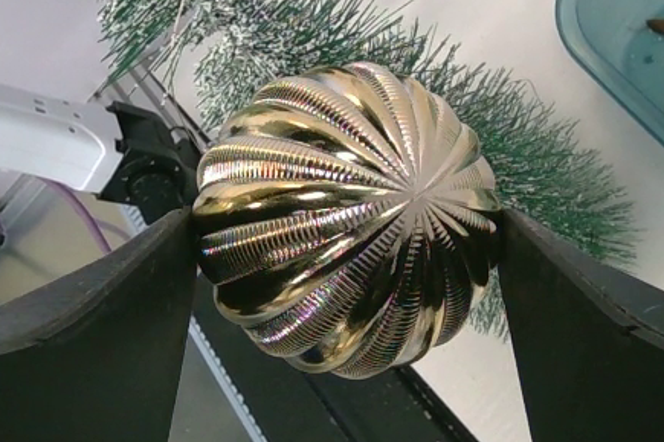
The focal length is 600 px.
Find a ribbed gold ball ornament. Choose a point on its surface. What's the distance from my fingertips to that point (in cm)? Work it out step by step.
Where the fingertips would meet: at (348, 225), depth ~ 14.9 cm
Ribbed gold ball ornament: at (348, 203), depth ~ 12.5 cm
Ahead = object depth - fingertip depth = 12.5 - 14.9 = -2.4 cm
Right of the fingertips ~ 0.0 cm
Down from the fingertips ~ -0.7 cm
Straight-line distance = sqrt(ahead**2 + right**2 + down**2) = sqrt((-2.4)**2 + 0.0**2 + (-0.7)**2) = 2.5 cm
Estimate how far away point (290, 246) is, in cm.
12.4
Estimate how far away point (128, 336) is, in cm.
10.1
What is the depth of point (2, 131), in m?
0.433
